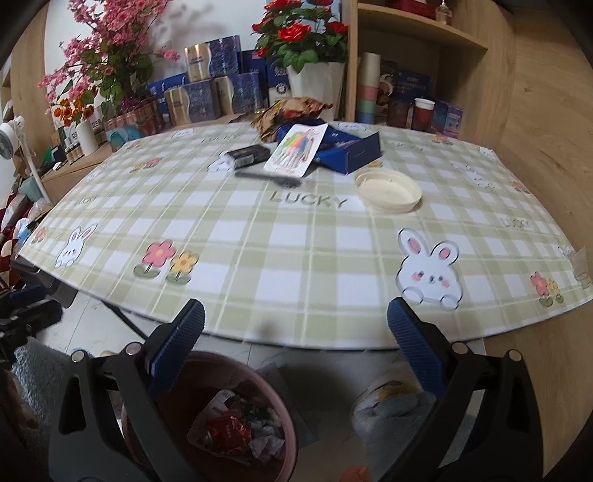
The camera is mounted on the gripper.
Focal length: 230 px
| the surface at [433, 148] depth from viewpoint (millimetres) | 437 |
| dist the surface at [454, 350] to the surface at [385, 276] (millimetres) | 132 |
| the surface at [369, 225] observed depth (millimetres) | 242 |
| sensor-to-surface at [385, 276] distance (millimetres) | 192 |
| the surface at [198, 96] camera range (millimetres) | 682 |
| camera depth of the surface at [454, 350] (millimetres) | 62 |
